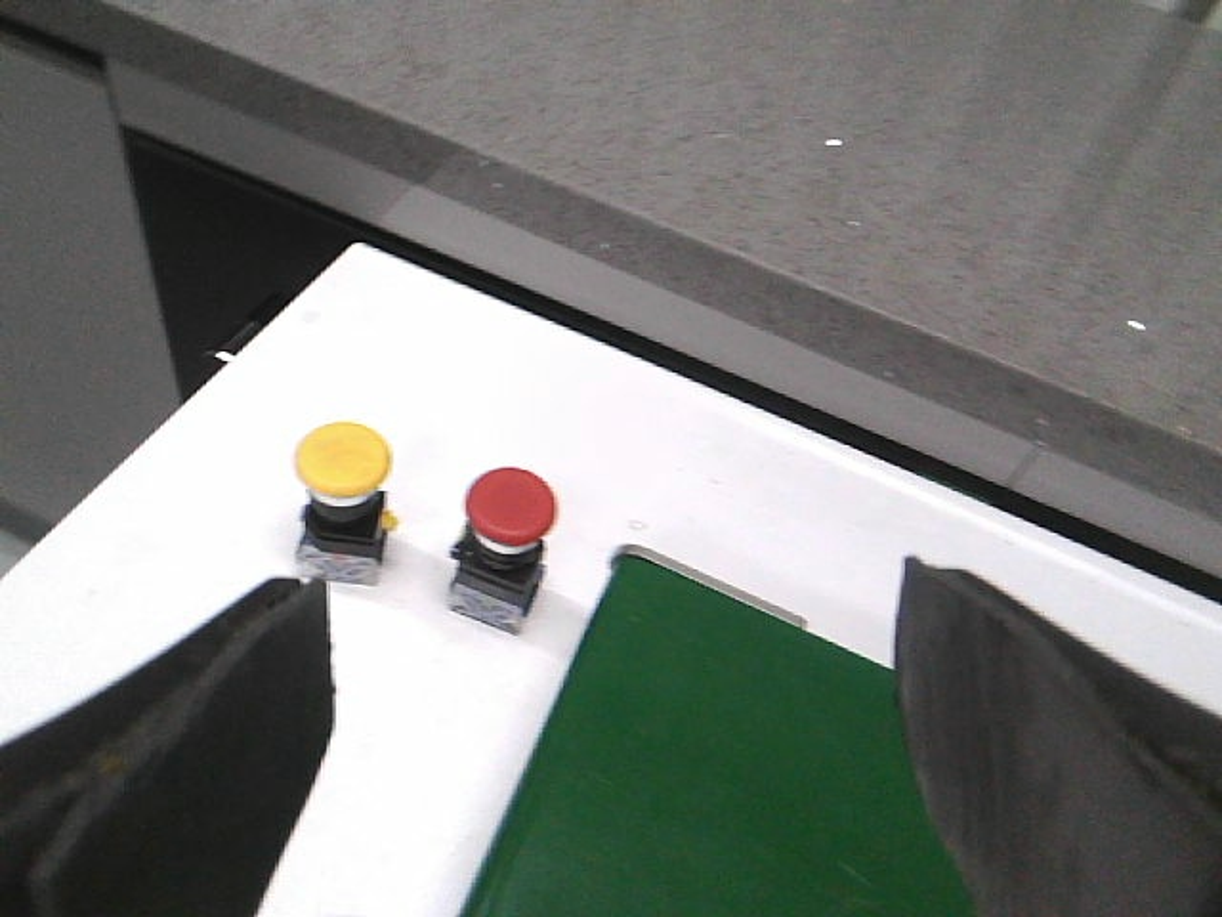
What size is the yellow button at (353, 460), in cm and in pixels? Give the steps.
Actual size: about 3.6 cm
Edges: (296, 460), (390, 460)
Apparent size = 390 - 296 = 94 px
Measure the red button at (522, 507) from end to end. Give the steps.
Actual size: about 3.6 cm
Edges: (466, 507), (554, 507)
Apparent size = 554 - 466 = 88 px
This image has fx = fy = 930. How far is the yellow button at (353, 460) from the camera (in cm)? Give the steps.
Distance from the camera = focal length * actual size / apparent size = 930 * 3.6 / 94 = 35.6 cm
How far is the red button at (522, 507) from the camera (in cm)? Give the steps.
Distance from the camera = focal length * actual size / apparent size = 930 * 3.6 / 88 = 38.0 cm
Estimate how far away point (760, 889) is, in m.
0.303
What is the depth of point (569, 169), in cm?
51.5
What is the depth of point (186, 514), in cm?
43.3
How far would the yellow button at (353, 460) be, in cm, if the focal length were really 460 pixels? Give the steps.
Distance from the camera = focal length * actual size / apparent size = 460 * 3.6 / 94 = 17.6 cm
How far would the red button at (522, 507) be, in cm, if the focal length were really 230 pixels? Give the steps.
Distance from the camera = focal length * actual size / apparent size = 230 * 3.6 / 88 = 9.4 cm
